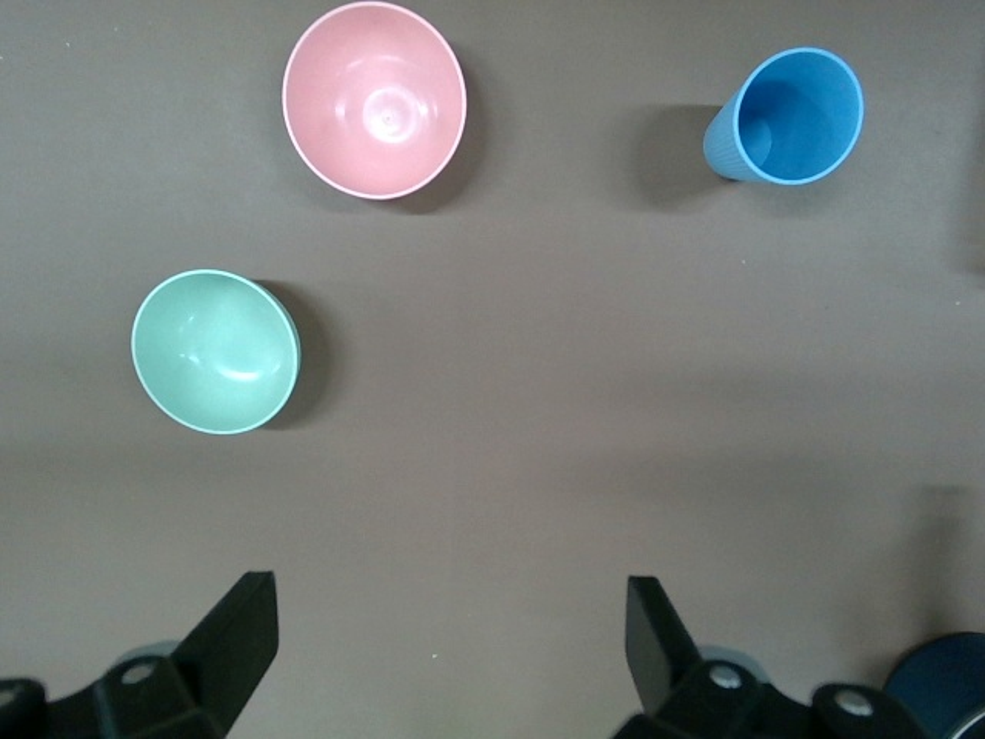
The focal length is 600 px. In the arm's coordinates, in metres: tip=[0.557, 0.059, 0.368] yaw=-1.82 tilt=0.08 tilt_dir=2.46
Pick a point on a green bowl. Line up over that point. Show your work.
Green bowl: at (213, 342)
Spot straight below the gripper: (493, 360)
Gap right in the picture ≈ -0.247 m
Gap up in the picture ≈ 0.020 m
Picture right, in the arm's axes = (cos(yaw), sin(yaw)) = (cos(-1.82), sin(-1.82)) = (-0.247, -0.969)
Picture up, in the arm's axes = (-sin(yaw), cos(yaw)) = (0.969, -0.247)
Move = gap right · picture right + gap up · picture up = -0.247 · (-0.247, -0.969) + 0.020 · (0.969, -0.247) = (0.080, 0.234) m
Goal = tip + move = (0.557, 0.059) + (0.080, 0.234) = (0.637, 0.293) m
Distance to move = √(0.080² + 0.234²) = 0.247 m
Already lined up (within 0.02 m)? 0.247 ≥ 0.02, so no
